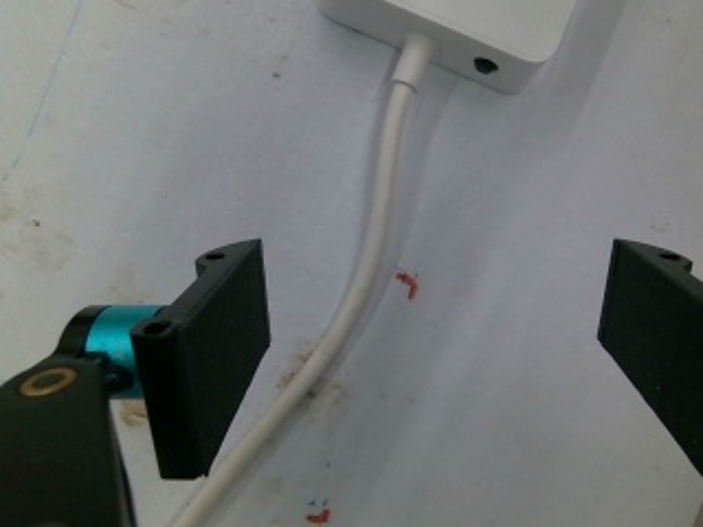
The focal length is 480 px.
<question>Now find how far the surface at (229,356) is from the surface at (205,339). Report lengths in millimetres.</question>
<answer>10 millimetres.</answer>
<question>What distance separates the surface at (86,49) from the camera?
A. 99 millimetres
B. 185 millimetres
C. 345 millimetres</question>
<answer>B</answer>
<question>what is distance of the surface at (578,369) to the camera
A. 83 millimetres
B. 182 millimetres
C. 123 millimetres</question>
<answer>B</answer>
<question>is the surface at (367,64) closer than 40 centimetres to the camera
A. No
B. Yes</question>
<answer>B</answer>
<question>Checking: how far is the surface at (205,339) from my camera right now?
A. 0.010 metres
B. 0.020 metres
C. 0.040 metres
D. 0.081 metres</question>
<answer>D</answer>
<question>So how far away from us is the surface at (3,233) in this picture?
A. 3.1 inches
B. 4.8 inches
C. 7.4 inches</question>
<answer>C</answer>
